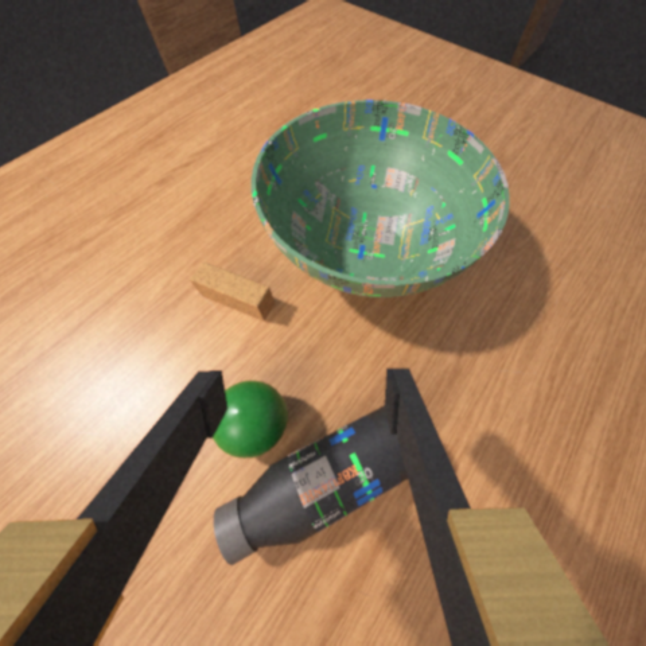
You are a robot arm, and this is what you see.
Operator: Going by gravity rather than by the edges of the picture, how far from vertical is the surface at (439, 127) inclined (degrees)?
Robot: ~9°
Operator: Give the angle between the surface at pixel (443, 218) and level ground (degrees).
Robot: ~49°
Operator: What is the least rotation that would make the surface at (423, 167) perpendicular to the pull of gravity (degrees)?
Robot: ~56°
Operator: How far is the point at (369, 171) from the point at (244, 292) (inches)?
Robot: ~6 inches
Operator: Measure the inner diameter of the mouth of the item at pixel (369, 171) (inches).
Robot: ~7 inches
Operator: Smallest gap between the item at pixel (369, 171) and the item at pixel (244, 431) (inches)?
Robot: ~3 inches
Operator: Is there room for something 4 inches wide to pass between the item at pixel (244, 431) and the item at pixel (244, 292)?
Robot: nope
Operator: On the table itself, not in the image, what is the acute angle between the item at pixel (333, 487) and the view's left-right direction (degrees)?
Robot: ~25°
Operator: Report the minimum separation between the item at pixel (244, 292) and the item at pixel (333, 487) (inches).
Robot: ~4 inches
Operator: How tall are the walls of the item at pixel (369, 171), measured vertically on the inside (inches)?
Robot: ~3 inches
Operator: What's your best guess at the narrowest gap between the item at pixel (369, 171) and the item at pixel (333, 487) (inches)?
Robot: ~3 inches
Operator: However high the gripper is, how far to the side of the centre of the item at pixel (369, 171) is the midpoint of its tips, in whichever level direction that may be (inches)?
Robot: ~6 inches
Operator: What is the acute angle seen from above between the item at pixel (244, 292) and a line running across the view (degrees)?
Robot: ~25°
